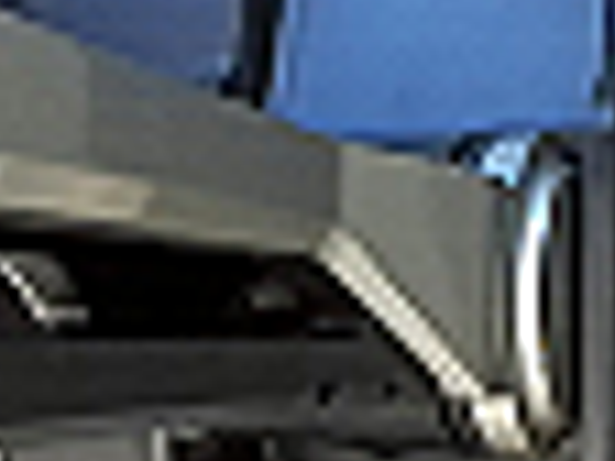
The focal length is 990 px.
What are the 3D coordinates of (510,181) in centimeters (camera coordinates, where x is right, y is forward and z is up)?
(7.2, 35.1, 1.8)

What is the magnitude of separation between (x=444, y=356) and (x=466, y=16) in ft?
0.75

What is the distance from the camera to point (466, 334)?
0.33 metres

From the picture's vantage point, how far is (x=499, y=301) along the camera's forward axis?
342mm

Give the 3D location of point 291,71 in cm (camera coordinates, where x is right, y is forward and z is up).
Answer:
(-0.7, 54.6, 8.3)

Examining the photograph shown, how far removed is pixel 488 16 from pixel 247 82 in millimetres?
131

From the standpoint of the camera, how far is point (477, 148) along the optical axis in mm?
366

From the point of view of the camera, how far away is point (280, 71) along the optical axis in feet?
1.80

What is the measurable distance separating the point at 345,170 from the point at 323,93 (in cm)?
25.6

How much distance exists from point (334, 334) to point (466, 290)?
0.192 ft

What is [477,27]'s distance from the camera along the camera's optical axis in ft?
1.61

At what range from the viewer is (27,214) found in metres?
0.20

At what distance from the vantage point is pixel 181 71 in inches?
21.39

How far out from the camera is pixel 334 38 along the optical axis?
53.6cm

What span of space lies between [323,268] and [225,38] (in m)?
0.27

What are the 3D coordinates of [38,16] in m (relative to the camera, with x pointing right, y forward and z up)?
(-0.143, 0.592, 0.115)

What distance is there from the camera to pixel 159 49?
1.811ft
